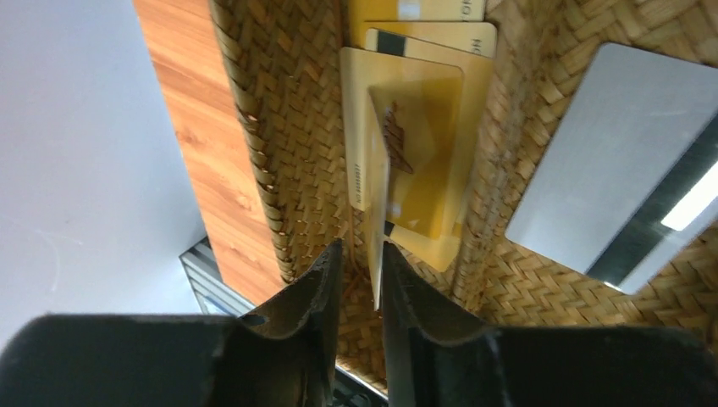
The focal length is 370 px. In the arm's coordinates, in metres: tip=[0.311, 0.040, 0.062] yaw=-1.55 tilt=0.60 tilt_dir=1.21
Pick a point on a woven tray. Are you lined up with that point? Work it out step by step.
Woven tray: at (279, 127)
Where the gripper would land if lowered vertically: (410, 196)
Error right in the picture ≈ -0.040 m
Error up in the picture ≈ 0.042 m
Picture right, in the arm's axes = (cos(yaw), sin(yaw)) = (cos(-1.55), sin(-1.55)) = (0.021, -1.000)
Picture up, in the arm's axes = (-sin(yaw), cos(yaw)) = (1.000, 0.021)
Move = error right * picture right + error up * picture up = -0.040 * (0.021, -1.000) + 0.042 * (1.000, 0.021) = (0.041, 0.041) m
Target = tip + move = (0.311, 0.040) + (0.041, 0.041) = (0.352, 0.081) m
Distance to move = sqrt(0.041^2 + 0.041^2) = 0.058 m
Lined up (within 0.02 m)? 0.058 >= 0.02, so no
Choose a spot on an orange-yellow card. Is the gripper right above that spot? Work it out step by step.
Orange-yellow card: at (406, 161)
Where the gripper would land if lowered vertically: (410, 196)
Error right in the picture ≈ -0.004 m
Error up in the picture ≈ 0.019 m
Picture right, in the arm's axes = (cos(yaw), sin(yaw)) = (cos(-1.55), sin(-1.55)) = (0.021, -1.000)
Picture up, in the arm's axes = (-sin(yaw), cos(yaw)) = (1.000, 0.021)
Move = error right * picture right + error up * picture up = -0.004 * (0.021, -1.000) + 0.019 * (1.000, 0.021) = (0.019, 0.004) m
Target = tip + move = (0.311, 0.040) + (0.019, 0.004) = (0.330, 0.044) m
Distance to move = sqrt(0.019^2 + 0.004^2) = 0.019 m
Lined up (within 0.02 m)? 0.019 < 0.02, so yes
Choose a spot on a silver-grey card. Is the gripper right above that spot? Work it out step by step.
Silver-grey card: at (618, 186)
Where the gripper would land if lowered vertically: (410, 196)
Error right in the picture ≈ 0.076 m
Error up in the picture ≈ 0.035 m
Picture right, in the arm's axes = (cos(yaw), sin(yaw)) = (cos(-1.55), sin(-1.55)) = (0.021, -1.000)
Picture up, in the arm's axes = (-sin(yaw), cos(yaw)) = (1.000, 0.021)
Move = error right * picture right + error up * picture up = 0.076 * (0.021, -1.000) + 0.035 * (1.000, 0.021) = (0.037, -0.075) m
Target = tip + move = (0.311, 0.040) + (0.037, -0.075) = (0.348, -0.035) m
Distance to move = sqrt(0.037^2 + (-0.075)^2) = 0.084 m
Lined up (within 0.02 m)? 0.084 >= 0.02, so no
